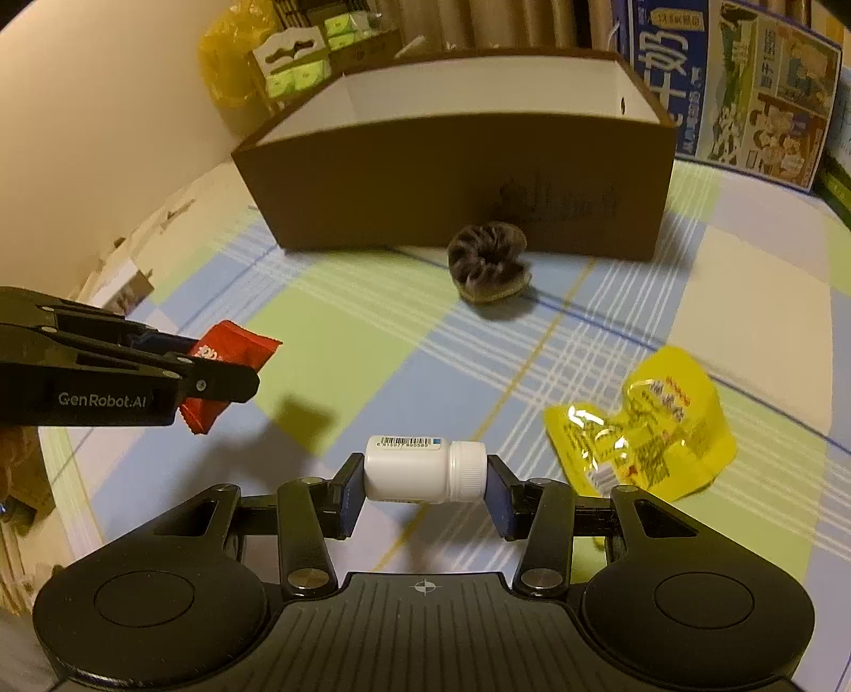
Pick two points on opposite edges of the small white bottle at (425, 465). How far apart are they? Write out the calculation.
Real size ≈ 2.3 cm
Opposite edges: (424, 502), (426, 437)
Size in the image = √((426 − 424)² + (502 − 437)²) = 65 px
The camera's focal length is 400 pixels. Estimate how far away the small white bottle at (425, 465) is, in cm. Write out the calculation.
Depth = focal length × real size ÷ size in the image = 400 × 2.3 ÷ 65 = 14.2 cm
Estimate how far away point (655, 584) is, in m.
0.050
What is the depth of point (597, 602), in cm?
4.9
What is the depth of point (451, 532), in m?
0.191
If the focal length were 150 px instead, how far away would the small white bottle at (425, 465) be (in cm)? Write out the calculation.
Depth = focal length × real size ÷ size in the image = 150 × 2.3 ÷ 65 = 5.3 cm
